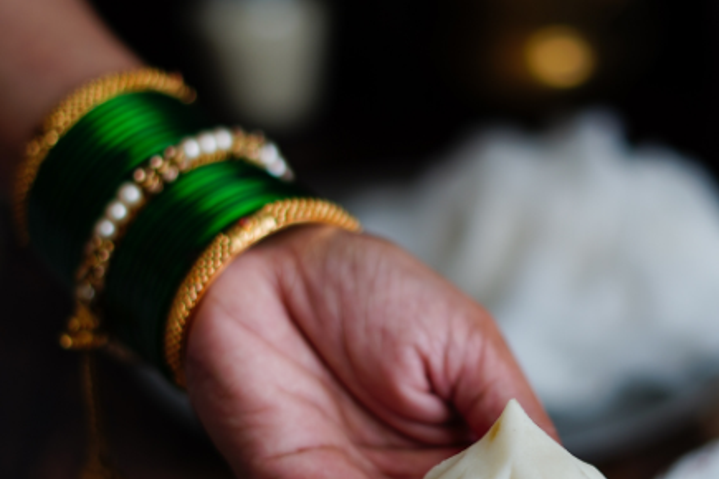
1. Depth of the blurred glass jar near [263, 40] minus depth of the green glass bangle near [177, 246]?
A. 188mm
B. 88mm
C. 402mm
C. 402mm
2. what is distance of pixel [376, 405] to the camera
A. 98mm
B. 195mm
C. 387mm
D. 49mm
C. 387mm
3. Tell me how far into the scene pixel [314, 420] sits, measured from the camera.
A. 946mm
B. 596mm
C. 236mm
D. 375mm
D. 375mm
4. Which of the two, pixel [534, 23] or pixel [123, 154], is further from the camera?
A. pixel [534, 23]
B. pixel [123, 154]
A. pixel [534, 23]
